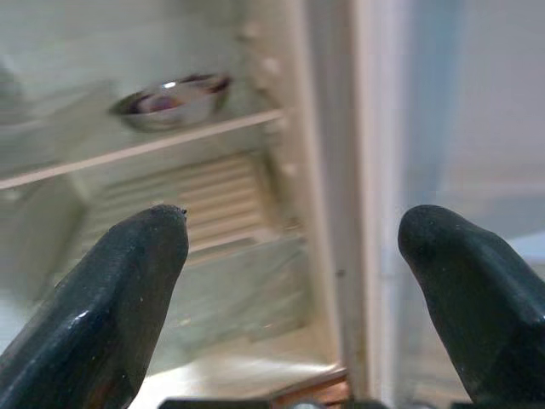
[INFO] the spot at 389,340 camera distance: 286 mm
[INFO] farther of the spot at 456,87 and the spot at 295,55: The spot at 295,55
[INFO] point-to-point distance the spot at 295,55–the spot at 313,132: 66 mm
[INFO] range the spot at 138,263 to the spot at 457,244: 68 mm
